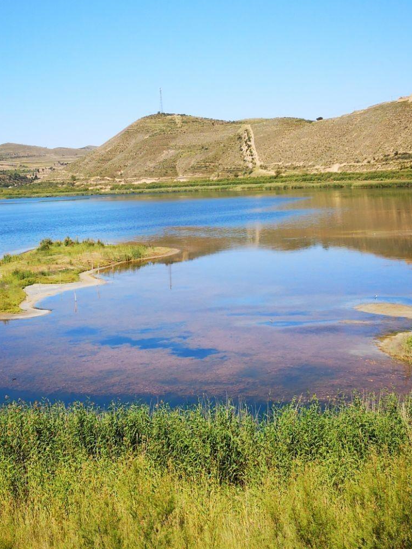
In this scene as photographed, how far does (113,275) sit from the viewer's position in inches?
1225

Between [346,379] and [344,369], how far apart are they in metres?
0.76

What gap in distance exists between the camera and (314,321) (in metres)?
20.7

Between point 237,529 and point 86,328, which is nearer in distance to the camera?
point 237,529

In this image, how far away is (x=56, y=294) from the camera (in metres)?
27.2

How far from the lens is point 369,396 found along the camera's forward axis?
43.4 ft

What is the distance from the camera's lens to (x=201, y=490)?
7725 millimetres

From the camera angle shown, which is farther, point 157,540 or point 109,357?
point 109,357

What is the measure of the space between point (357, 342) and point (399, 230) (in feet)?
80.5

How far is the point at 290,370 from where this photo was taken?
1583 cm

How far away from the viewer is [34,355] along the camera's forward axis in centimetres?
1842

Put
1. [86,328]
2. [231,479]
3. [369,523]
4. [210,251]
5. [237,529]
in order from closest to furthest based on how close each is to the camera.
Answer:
[369,523]
[237,529]
[231,479]
[86,328]
[210,251]

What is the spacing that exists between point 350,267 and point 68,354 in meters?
15.7

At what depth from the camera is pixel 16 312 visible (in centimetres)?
2402

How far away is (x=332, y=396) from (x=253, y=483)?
241 inches

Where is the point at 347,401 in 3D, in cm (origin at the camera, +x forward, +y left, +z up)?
(1335, -280, -248)

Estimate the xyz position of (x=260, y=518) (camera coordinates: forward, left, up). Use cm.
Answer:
(666, -52, -236)

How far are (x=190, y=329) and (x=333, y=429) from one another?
1168 centimetres

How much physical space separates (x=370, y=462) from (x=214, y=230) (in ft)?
133

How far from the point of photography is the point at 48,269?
31947 millimetres

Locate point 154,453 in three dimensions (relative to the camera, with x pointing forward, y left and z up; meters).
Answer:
(9.38, 0.73, -2.48)

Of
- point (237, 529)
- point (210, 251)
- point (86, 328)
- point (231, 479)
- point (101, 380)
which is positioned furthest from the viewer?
point (210, 251)
